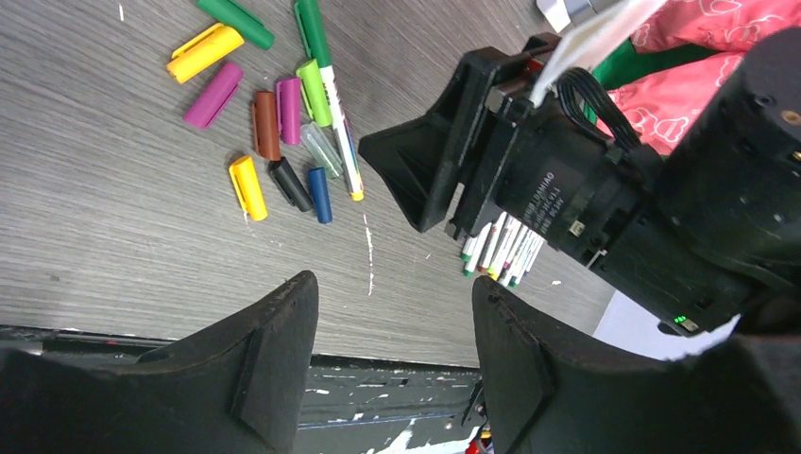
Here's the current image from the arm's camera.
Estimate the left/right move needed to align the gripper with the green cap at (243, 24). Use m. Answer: Around 0.083 m left.
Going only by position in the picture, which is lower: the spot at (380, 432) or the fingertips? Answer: In the picture, the spot at (380, 432) appears lower than the fingertips.
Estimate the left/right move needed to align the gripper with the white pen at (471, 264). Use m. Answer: Around 0.080 m right.
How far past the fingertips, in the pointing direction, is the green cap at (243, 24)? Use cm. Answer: Still 14.4 cm.
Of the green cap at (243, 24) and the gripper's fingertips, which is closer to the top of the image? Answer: The green cap at (243, 24) is nearer the top of the image than the gripper's fingertips.
